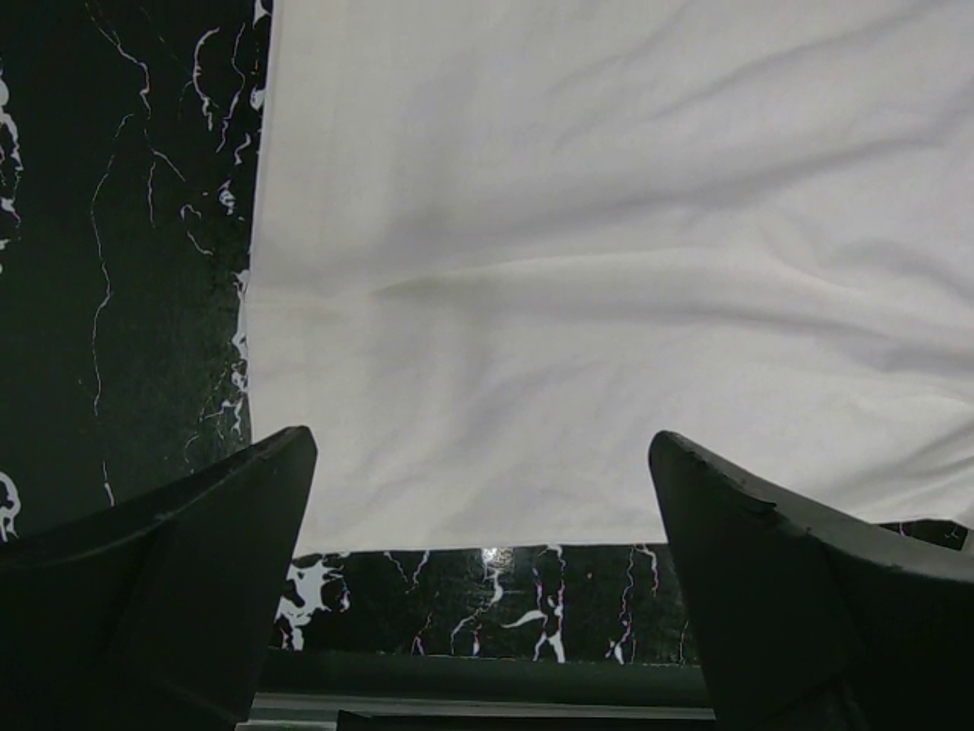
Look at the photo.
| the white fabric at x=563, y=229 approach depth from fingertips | 14.7 centimetres |
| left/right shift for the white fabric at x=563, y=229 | 3.5 centimetres right |
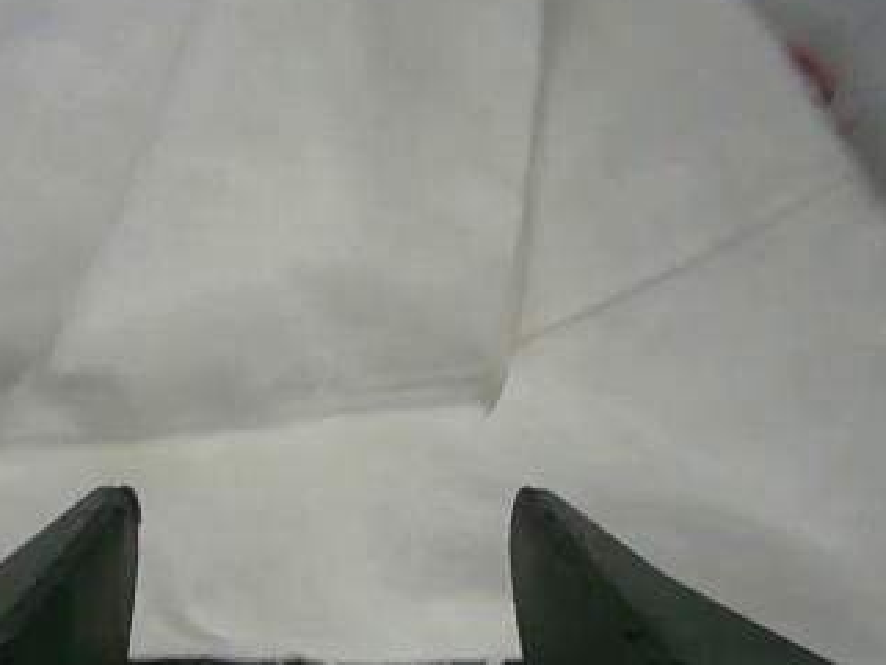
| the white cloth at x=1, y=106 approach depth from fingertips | 15.3 centimetres |
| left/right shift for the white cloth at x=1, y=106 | 8.5 centimetres left |
